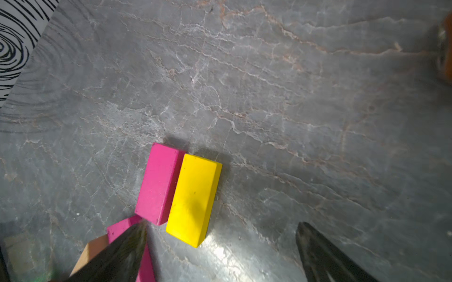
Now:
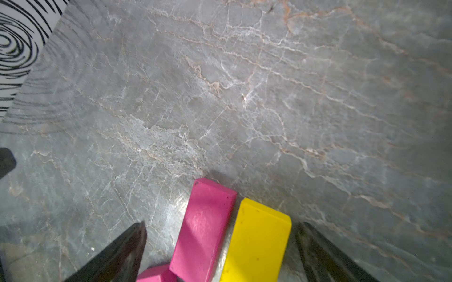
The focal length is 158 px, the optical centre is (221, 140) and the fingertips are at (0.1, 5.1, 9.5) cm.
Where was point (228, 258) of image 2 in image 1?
[175, 196]
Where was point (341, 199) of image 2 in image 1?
[256, 147]
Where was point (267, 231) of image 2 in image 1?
[201, 171]
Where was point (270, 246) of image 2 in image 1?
[203, 182]
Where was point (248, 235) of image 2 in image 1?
[189, 176]
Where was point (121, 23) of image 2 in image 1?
[99, 26]
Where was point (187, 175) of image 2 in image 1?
[151, 144]
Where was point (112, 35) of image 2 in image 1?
[92, 36]
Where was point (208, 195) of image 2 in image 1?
[161, 152]
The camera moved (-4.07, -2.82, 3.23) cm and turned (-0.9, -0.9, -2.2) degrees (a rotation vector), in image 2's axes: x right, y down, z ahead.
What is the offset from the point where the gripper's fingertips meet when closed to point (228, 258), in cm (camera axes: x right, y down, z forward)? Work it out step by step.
Same point in image 1: (175, 196)
Lens distortion: small
Without the rotation = (175, 196) rotated by (0.9, 0.9, 2.2) degrees = (176, 191)
Shift in y = 191 - 258 = -67 px
Pixels from centre = 191 - 140 = 51 px
Depth = (focal length × move down - pixels from centre × move ahead) / shift = (158 × (-2.82) - 51 × 3.23) / (-67) = (-445.56 - 164.73) / (-67) = -610.29 / (-67) = 9.1 cm
Right of the camera ≈ 0.4 cm
Down from the camera ≈ 6.4 cm
From the fingertips = (right, down, depth) - fingertips = (0.4, 6.4, 9.1) - (0.1, 5.1, 9.5) = (0.3, 1.3, -0.4) cm
Between the fingers? maybe
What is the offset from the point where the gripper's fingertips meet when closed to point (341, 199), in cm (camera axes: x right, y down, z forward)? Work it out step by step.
Same point in image 1: (256, 147)
Lens distortion: small
Without the rotation = (256, 147) rotated by (0.9, 0.9, 2.2) degrees = (258, 146)
Shift in x = 258 - 341 = -83 px
Pixels from centre = 258 - 221 = 37 px
Depth = (focal length × move right - pixels from centre × move ahead) / shift = (158 × (-4.07) - 37 × 3.23) / (-83) = (-643.06 - 119.51) / (-83) = -762.57 / (-83) = 9.2 cm
Right of the camera ≈ 7.0 cm
Down from the camera ≈ 3.2 cm
From the fingertips = (right, down, depth) - fingertips = (7.0, 3.2, 9.2) - (0.1, 5.1, 9.5) = (6.9, -1.9, -0.3) cm
Between the fingers? no
